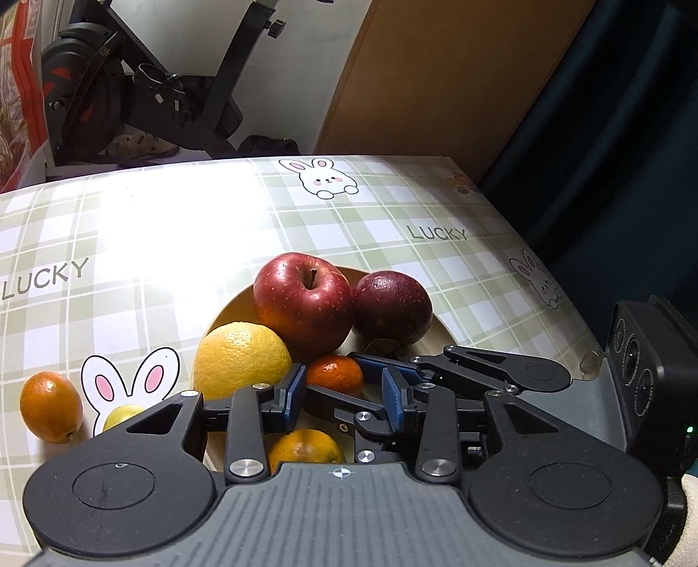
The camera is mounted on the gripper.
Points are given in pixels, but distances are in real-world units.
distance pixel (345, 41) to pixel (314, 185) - 33.3 in
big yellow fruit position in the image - (240, 357)
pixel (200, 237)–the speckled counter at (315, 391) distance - No speckled counter in view
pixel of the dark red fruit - (393, 305)
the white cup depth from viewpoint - Not in the image
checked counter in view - Yes
